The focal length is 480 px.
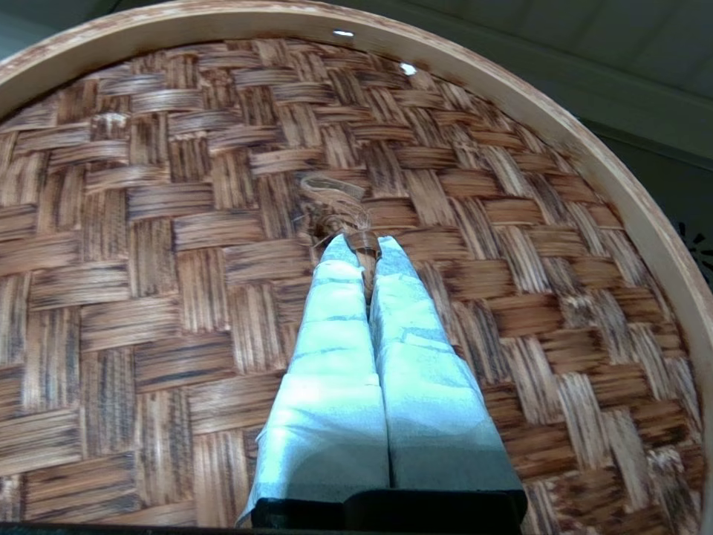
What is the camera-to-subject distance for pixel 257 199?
5.91 inches

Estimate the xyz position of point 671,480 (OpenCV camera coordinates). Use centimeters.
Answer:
(9.0, 6.1, 14.4)

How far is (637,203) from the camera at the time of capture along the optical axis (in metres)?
0.184

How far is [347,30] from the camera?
0.198m

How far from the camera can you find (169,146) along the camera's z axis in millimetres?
156

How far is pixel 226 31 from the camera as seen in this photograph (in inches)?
7.30

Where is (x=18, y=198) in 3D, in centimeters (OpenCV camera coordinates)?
(-10.3, -2.1, 13.9)

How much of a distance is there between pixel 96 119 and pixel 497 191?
14.1 cm

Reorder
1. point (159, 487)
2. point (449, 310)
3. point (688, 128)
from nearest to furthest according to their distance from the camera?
1. point (159, 487)
2. point (449, 310)
3. point (688, 128)

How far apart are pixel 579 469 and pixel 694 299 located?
0.076 metres

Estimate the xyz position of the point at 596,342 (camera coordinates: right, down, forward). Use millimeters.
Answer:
(75, 24, 156)

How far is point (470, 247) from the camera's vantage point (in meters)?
0.160

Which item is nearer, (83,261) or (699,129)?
(83,261)

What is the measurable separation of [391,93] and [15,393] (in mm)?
161

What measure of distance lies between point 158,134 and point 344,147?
0.063 m

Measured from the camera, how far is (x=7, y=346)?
0.116m

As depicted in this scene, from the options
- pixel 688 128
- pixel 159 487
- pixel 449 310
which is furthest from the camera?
pixel 688 128

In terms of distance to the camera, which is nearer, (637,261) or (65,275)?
(65,275)

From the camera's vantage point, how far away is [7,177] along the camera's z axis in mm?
143

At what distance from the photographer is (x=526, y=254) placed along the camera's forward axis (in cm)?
16.5

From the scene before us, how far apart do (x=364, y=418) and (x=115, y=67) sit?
16.3 cm

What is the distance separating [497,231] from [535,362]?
45 millimetres

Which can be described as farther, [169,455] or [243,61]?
[243,61]
